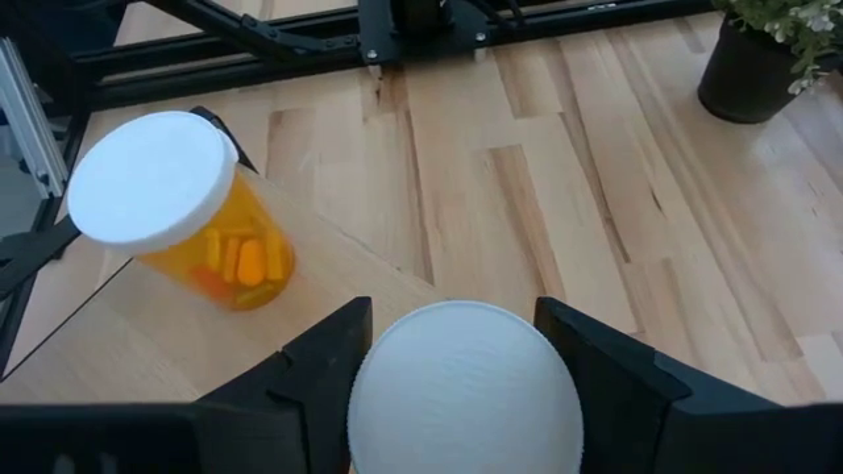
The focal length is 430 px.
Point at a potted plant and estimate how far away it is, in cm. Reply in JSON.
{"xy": [765, 78], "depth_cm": 32.0}
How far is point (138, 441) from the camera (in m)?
0.036
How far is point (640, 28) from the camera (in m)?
0.432
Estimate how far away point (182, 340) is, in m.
0.165
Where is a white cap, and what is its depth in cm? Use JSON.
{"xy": [153, 175], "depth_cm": 11.8}
